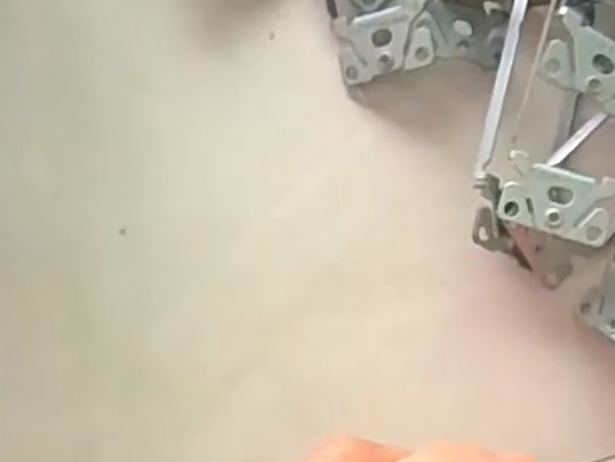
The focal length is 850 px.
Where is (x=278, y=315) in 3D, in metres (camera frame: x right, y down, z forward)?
(-0.008, 0.027, 0.272)

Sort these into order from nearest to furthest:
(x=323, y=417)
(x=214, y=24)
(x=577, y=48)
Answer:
(x=577, y=48) < (x=323, y=417) < (x=214, y=24)

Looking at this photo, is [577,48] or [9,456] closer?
[577,48]

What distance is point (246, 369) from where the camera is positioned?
0.885ft

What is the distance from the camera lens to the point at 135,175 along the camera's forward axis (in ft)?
0.93

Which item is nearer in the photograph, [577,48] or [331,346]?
[577,48]

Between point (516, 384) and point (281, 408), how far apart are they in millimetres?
74

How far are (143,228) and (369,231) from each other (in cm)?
6.9

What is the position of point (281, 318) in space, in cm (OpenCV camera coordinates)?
(-0.7, 2.8, 27.1)

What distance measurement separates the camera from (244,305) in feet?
0.90

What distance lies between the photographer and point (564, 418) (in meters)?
0.25

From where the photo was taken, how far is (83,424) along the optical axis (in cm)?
27.2

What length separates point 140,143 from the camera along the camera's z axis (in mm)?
285

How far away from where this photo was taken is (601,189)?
0.782 feet

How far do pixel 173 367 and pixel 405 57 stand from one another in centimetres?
11.8

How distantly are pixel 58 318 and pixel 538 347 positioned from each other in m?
0.15

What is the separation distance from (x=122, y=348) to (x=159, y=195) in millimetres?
48

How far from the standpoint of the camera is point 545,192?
24.0 centimetres

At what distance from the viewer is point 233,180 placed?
0.28 meters

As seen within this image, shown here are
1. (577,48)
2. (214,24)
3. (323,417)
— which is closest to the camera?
(577,48)

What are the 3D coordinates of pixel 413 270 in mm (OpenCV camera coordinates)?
(34, 13, 269)

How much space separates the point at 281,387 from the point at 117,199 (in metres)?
0.08
